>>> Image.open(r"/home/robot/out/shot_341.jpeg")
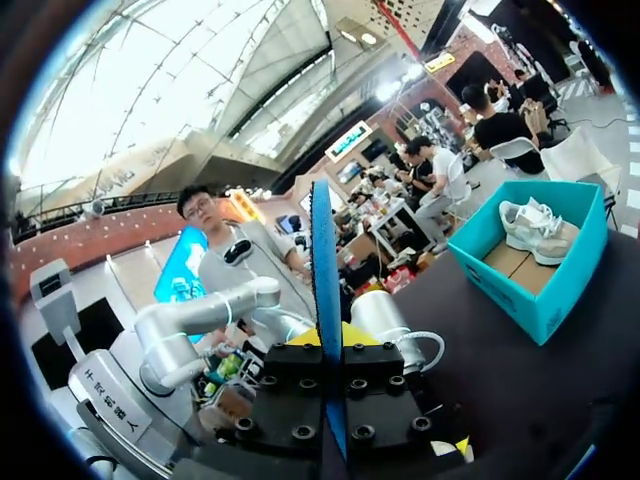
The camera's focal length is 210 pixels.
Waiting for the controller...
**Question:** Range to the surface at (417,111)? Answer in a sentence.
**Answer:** From the viewpoint of this photo, the surface at (417,111) is 4.93 meters away.

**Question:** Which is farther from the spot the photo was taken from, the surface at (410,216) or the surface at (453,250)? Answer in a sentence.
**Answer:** From the camera's viewpoint, the farther of the surface at (410,216) and the surface at (453,250) is the surface at (410,216).

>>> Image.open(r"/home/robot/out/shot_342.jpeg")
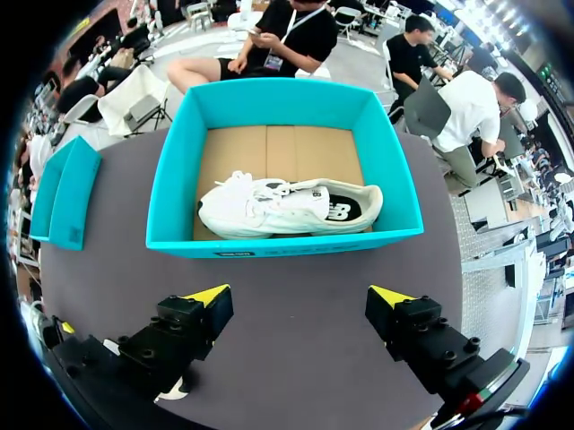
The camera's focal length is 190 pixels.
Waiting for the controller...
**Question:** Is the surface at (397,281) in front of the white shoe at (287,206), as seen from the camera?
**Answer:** no

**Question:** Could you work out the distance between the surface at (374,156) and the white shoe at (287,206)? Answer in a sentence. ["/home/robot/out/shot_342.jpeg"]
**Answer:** Taking depth into account, the surface at (374,156) and the white shoe at (287,206) are 0.22 meters apart.

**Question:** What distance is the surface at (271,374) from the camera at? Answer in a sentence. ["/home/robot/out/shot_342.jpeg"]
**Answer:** The range from the camera to the surface at (271,374) is 0.27 meters.

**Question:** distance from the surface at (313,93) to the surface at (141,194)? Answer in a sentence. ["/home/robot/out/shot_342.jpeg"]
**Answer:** The 3D distance between the surface at (313,93) and the surface at (141,194) comes to 0.44 meters.

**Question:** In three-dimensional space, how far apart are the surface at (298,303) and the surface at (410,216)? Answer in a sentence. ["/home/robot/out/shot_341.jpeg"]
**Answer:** The actual distance between the surface at (298,303) and the surface at (410,216) is close to 1.95 meters.

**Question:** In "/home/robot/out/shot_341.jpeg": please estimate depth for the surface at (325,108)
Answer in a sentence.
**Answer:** The depth of the surface at (325,108) is 5.75 meters.

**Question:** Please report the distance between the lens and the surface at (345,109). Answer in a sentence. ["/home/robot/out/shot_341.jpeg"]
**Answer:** The depth of the surface at (345,109) is 6.22 meters.

